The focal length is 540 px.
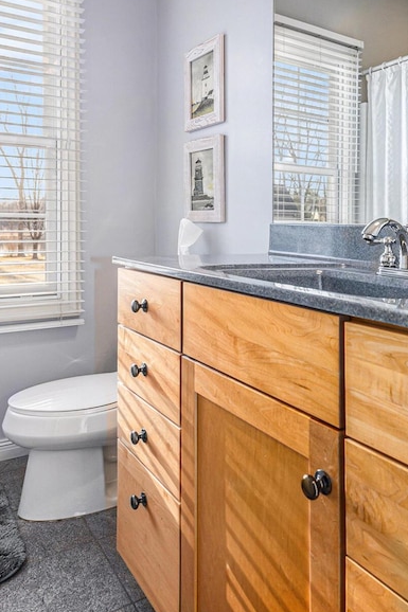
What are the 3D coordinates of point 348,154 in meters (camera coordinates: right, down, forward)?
(0.43, -0.46, 1.55)

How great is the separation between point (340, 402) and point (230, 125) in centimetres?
157

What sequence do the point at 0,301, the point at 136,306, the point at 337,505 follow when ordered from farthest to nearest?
1. the point at 0,301
2. the point at 136,306
3. the point at 337,505

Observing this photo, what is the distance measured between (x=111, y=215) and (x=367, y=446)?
6.99ft

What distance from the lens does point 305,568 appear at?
2.91ft

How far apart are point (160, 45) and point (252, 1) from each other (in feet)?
2.78

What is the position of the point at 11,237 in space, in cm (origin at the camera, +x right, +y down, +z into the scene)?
(-85, -31, 241)

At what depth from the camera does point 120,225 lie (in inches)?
106

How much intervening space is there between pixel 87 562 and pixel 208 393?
0.99m

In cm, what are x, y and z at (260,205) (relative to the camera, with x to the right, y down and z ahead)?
(21, -38, 197)

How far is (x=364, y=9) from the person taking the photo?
55.5 inches

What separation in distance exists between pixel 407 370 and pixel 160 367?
2.53 ft

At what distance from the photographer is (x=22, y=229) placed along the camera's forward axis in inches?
96.0

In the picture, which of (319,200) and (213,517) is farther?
(319,200)

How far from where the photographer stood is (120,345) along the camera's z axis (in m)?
1.60

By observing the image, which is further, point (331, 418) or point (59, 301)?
point (59, 301)

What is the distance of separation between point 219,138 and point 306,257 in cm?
74

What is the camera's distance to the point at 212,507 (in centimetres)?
114

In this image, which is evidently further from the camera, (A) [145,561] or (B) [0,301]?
(B) [0,301]

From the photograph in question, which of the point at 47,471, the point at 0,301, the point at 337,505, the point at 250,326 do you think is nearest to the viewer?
the point at 337,505

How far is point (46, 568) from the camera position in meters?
1.79

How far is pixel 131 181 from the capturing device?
2685mm

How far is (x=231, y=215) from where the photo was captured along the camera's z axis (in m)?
2.14
